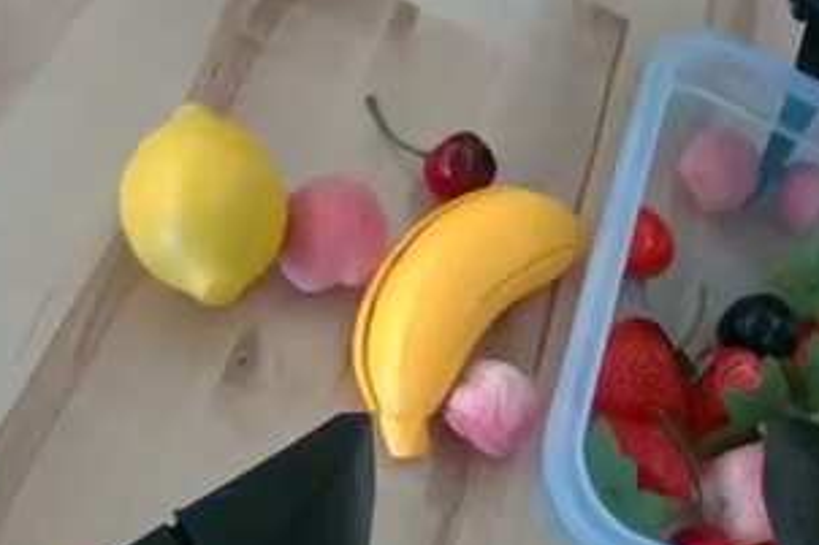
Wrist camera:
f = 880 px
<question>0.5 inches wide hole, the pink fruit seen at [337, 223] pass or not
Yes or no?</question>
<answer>No.</answer>
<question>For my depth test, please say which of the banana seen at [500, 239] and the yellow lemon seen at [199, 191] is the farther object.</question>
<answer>The banana.</answer>
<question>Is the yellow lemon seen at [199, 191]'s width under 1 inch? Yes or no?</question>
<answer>No.</answer>
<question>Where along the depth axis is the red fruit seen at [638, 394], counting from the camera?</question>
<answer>10.1 inches.</answer>
